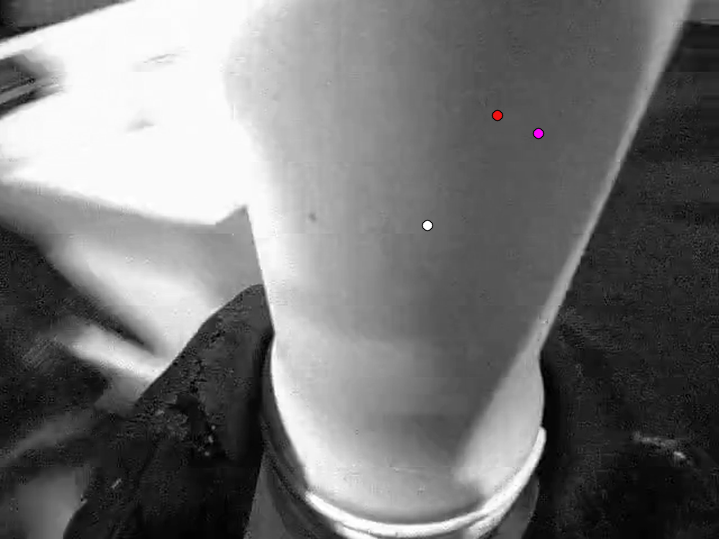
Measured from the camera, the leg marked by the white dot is 4.8 cm away.
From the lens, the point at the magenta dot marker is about 4.3 cm away.
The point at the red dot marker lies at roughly 4.2 cm from the camera.
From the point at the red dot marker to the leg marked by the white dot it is 1.3 cm.
